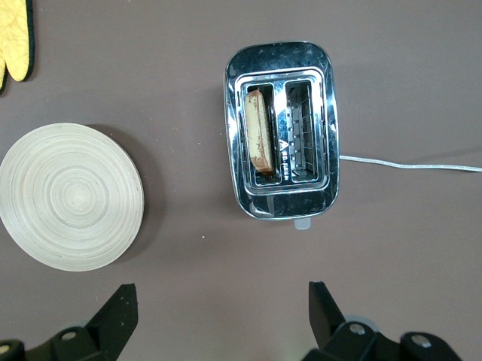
[request] How far should the hand move laterally to line up with the toaster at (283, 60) (m)?
[reply] Right: 0.07 m
[request] Is the toast positioned to the left or right of the gripper in this frame?
[reply] Right
[request] If the end effector travels 0.58 m straight along where it's pointed, does it stop short of the toast?
[reply] No
[request] How far must the end effector move forward until its tips are level with the toaster (m)?
[reply] 0.25 m
[request] you need to point at the toaster - up or down in your camera picture?
[reply] Up
